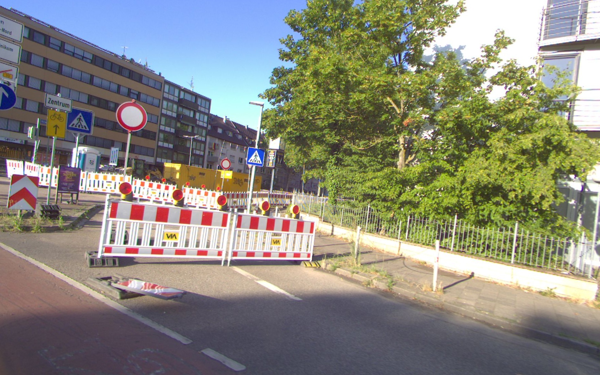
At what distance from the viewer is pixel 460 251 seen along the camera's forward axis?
1002cm

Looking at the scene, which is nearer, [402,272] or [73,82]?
[402,272]

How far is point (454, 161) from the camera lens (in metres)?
10.6

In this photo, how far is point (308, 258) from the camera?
7835 mm

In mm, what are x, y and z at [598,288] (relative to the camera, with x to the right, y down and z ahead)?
(7057, 2299, 7848)

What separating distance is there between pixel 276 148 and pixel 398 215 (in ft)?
61.5

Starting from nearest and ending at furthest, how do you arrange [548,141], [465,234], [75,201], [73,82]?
1. [548,141]
2. [465,234]
3. [75,201]
4. [73,82]

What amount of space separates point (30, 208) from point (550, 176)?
1188cm

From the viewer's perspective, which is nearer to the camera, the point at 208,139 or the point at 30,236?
the point at 30,236

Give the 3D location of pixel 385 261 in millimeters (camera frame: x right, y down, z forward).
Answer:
(2223, 1870, 8685)

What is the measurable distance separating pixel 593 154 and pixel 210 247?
8.80 metres

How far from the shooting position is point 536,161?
833 cm

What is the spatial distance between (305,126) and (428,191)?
329 inches

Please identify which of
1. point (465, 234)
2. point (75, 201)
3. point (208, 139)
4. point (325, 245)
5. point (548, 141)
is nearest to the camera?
point (548, 141)

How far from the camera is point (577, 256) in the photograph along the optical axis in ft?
26.2

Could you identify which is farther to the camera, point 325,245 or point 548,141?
point 325,245

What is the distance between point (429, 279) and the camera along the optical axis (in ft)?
24.3

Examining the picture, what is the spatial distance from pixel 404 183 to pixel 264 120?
32.5 feet

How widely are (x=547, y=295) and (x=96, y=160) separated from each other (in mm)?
22474

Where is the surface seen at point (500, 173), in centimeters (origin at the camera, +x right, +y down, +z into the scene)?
(500, -34, 839)

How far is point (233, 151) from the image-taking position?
77963 millimetres

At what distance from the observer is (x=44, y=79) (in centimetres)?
4429

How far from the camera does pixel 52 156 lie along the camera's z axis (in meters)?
46.4
